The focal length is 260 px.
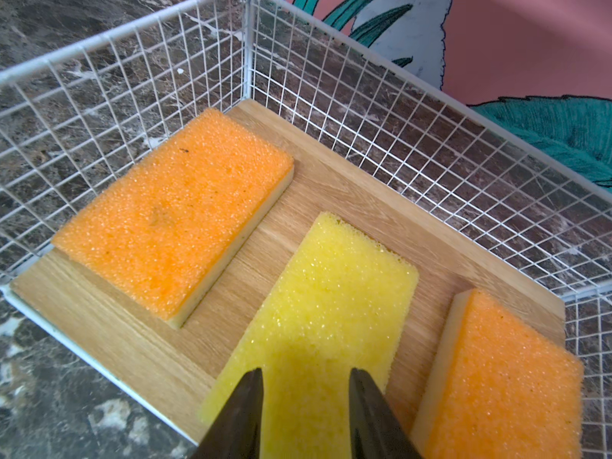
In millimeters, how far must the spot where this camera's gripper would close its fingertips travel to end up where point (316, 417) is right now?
27

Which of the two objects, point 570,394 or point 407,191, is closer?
point 570,394

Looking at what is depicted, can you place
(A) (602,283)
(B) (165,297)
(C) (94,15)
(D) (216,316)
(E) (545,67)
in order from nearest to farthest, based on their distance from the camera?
(B) (165,297), (D) (216,316), (A) (602,283), (C) (94,15), (E) (545,67)

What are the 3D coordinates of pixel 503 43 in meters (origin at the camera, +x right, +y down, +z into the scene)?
(0.209, -0.185, 0.281)

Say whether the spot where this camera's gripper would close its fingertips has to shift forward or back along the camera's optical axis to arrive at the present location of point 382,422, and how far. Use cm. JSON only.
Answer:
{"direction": "back", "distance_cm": 2.7}

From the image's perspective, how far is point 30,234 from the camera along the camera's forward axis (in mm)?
146

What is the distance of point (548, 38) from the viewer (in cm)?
26.5

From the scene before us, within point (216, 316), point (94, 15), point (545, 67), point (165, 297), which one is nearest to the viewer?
point (165, 297)

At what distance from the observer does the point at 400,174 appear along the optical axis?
20.3 cm

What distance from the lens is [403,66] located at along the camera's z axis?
340 millimetres

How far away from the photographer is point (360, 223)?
186 millimetres

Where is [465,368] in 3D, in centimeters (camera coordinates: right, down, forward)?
(8.2, 6.7, 13.2)

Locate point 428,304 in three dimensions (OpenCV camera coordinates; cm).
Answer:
(7.9, 4.6, 16.8)

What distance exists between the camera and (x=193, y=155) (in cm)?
15.6

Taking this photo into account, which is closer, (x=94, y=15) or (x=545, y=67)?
(x=94, y=15)

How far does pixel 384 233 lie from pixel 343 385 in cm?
10.2

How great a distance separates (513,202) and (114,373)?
0.803 feet

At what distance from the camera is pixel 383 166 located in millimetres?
204

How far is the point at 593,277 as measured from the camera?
0.178 m

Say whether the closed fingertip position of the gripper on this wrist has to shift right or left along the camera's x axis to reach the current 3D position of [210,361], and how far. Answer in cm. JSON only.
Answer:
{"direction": "left", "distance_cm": 4.5}

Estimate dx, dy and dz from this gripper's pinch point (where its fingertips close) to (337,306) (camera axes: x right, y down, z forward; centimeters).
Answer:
(1.8, -1.6, 3.9)

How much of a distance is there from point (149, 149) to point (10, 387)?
0.148 meters

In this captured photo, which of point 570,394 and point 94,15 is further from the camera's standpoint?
point 94,15

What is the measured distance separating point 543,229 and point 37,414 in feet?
0.964

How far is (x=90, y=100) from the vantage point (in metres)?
0.200

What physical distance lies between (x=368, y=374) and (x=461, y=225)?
15.9 centimetres

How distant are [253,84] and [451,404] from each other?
0.241 metres
